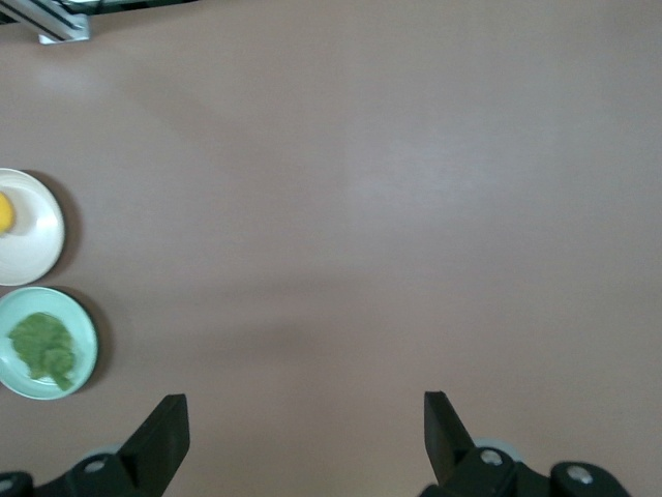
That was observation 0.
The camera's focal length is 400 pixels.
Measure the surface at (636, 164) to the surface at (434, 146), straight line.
12.4 in.
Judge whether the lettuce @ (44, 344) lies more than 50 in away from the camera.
No.
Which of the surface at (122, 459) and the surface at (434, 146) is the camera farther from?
The surface at (434, 146).
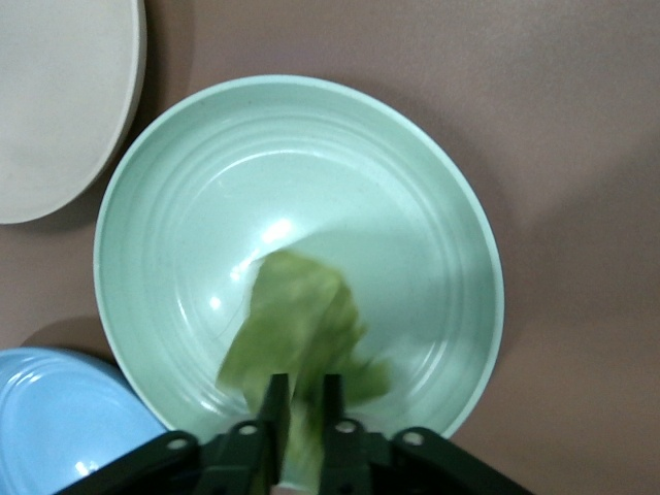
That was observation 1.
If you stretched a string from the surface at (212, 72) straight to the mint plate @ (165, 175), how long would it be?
2.1 in.
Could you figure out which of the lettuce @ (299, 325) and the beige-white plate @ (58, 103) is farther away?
The beige-white plate.
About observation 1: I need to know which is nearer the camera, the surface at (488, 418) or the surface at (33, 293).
The surface at (488, 418).
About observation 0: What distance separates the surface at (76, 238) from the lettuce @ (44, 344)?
7.4 in.
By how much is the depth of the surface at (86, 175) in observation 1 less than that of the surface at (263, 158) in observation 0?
17.9 in.
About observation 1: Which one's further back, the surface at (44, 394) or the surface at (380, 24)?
The surface at (44, 394).
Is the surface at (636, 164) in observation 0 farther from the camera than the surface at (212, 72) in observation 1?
Yes.
